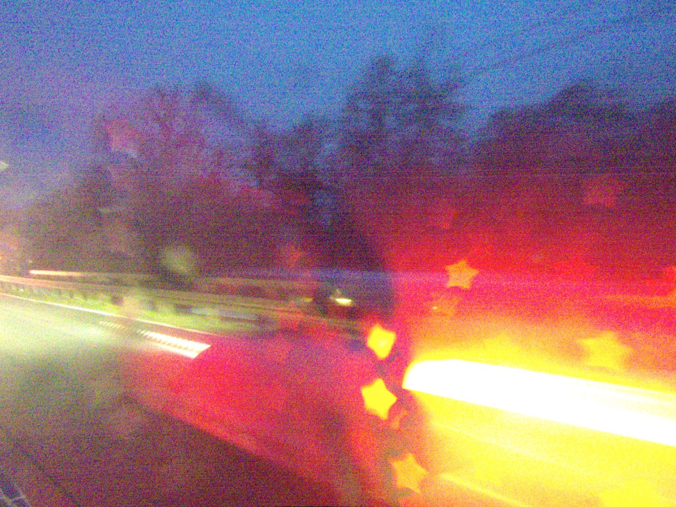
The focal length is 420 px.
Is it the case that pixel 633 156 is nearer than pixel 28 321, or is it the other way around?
pixel 28 321

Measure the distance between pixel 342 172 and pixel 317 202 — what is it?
8.27 metres

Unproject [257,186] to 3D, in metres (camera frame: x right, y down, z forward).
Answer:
(-9.99, -8.07, 51.84)

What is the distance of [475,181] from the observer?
26.1 m

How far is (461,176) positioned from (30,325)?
2046cm

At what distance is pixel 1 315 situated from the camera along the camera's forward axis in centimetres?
1157

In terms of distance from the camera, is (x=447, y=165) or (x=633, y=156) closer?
(x=633, y=156)

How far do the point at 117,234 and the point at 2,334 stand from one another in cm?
7444

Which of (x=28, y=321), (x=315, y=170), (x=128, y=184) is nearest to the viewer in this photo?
(x=28, y=321)

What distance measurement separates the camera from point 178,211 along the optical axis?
5967cm

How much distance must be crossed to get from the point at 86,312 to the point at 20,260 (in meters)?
30.6

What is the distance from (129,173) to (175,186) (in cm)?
623

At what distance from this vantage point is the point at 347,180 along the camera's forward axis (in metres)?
48.9

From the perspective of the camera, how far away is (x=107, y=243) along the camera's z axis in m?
64.6

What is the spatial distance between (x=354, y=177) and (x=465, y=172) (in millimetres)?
24409

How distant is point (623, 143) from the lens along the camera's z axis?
1661 centimetres

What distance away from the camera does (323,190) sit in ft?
179

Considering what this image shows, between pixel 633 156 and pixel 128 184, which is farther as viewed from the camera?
pixel 128 184

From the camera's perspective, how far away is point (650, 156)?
17307mm

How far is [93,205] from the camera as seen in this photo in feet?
183

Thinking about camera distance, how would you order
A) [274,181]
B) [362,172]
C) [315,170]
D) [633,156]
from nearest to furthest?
[633,156] → [362,172] → [315,170] → [274,181]

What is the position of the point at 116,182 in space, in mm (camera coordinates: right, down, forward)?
(-33894, -10504, 62732)

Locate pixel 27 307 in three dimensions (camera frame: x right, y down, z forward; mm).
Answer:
(-10420, 1775, 13645)
